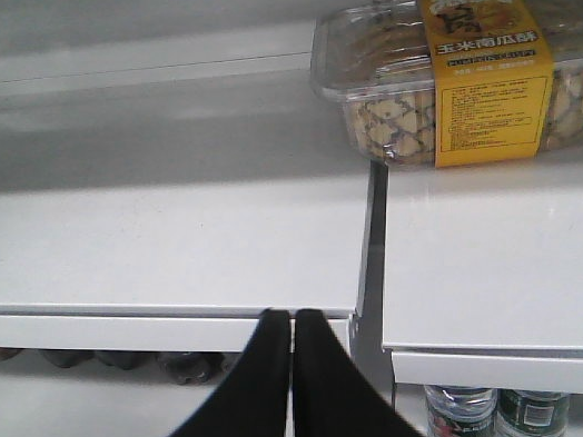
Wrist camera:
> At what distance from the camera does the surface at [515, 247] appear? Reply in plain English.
Somewhere near 34.4 centimeters.
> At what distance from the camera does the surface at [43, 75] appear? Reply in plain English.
Somewhere near 69.6 centimeters.
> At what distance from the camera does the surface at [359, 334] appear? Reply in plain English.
Somewhere near 34.2 centimeters.
